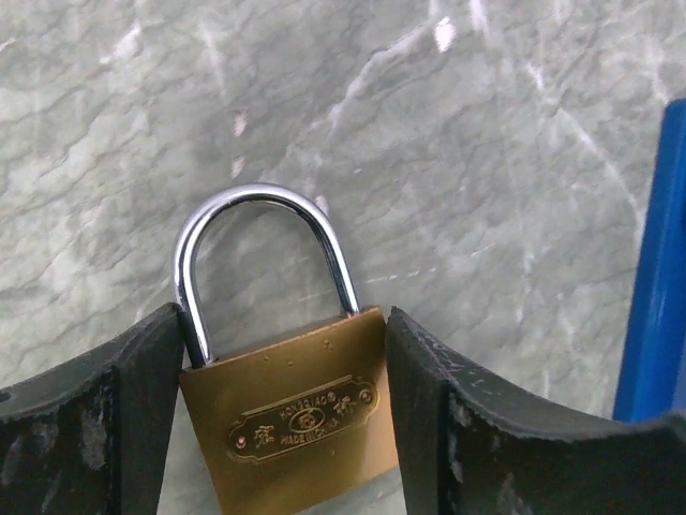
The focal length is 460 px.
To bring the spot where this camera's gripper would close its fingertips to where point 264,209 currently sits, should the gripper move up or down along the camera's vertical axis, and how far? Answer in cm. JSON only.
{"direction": "up", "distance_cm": 3.4}

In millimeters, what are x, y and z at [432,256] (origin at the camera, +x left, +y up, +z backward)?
(-31, 0, -164)

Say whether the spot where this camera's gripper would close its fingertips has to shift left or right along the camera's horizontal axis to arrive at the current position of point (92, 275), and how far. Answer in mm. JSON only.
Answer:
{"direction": "left", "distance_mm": 64}

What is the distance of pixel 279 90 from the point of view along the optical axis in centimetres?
15.6

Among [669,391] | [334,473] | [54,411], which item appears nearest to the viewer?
[54,411]

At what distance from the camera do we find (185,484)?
0.150 meters

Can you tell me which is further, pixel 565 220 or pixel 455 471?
pixel 565 220

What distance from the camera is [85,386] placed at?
7.8cm

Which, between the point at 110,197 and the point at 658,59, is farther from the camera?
the point at 658,59

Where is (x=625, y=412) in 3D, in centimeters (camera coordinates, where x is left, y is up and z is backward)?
(-10.0, -5.5, -17.2)

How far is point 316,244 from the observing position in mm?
158

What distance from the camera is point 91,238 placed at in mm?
145

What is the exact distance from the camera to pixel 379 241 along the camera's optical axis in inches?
6.35

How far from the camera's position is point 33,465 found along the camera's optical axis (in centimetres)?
5.9

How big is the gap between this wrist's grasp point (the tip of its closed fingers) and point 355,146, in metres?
0.062

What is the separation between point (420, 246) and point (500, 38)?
80 mm

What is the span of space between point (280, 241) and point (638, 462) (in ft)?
0.410

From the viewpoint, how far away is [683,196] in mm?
171

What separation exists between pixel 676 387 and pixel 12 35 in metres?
0.252

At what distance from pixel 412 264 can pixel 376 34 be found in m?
0.080

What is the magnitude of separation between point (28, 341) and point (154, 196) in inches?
2.46

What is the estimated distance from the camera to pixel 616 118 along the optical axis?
176 mm

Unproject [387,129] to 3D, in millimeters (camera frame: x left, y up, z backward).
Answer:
(-15, 44, -162)

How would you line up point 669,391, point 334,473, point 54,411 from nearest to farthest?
point 54,411 → point 334,473 → point 669,391

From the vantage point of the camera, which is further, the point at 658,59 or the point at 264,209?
the point at 658,59

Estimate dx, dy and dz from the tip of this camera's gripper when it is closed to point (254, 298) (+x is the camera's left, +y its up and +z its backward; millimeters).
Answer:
(12, 4, -6)

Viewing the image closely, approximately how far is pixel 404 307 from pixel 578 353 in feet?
0.219
